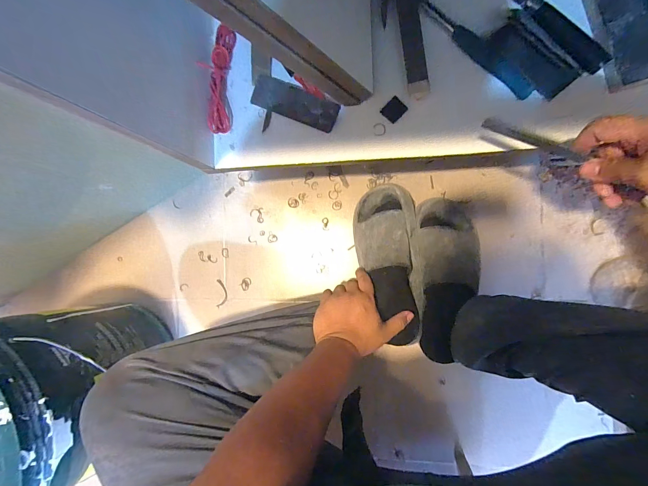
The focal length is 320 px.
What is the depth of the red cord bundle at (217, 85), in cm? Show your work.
Opposite edges: (221, 23), (215, 134)
True size ~ 16.2 cm
Size in pixels = sqrt((221 - 215)**2 + (134 - 23)**2) = 111 px
Depth = focal length * true size / size in pixels = 320 * 16.2 / 111 = 46.7 cm
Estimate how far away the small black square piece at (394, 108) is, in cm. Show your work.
Opposite edges: (385, 118), (402, 101)
True size ~ 3.3 cm
Size in pixels = sqrt((402 - 385)**2 + (118 - 101)**2) = 24 px
Depth = focal length * true size / size in pixels = 320 * 3.3 / 24 = 44.0 cm
